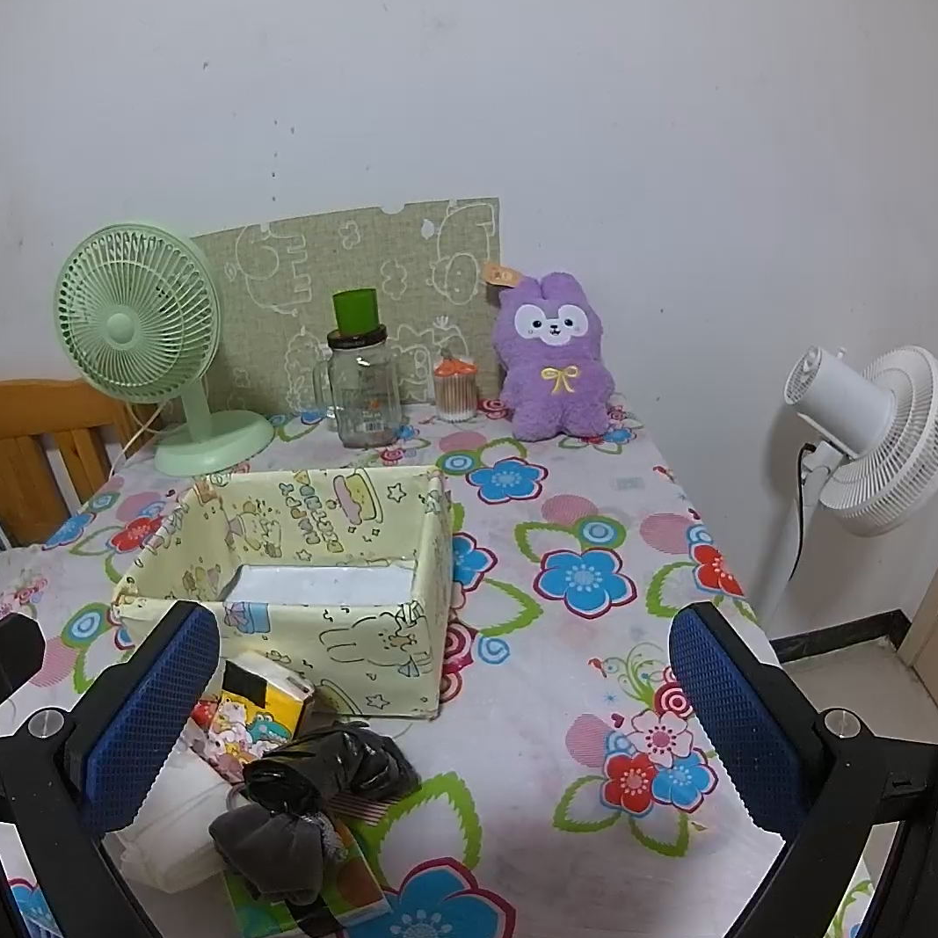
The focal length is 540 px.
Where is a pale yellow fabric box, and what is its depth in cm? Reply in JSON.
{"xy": [372, 661], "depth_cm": 27.8}
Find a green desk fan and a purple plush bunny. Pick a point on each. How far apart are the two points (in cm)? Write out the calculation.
Green desk fan: at (133, 300), depth ≈ 49.2 cm
Purple plush bunny: at (558, 387), depth ≈ 61.6 cm
Gap across the image ≈ 47.1 cm
Depth gap = 61.6 - 49.2 = 12.4 cm
Straight-line distance = sqrt(gap across the image^2 + depth gap^2) = sqrt(47.1^2 + 12.4^2) = 48.7 cm
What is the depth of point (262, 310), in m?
0.731
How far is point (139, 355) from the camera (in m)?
0.525
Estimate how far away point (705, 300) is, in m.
0.700
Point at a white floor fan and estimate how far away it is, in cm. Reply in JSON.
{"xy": [890, 423], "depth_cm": 54.6}
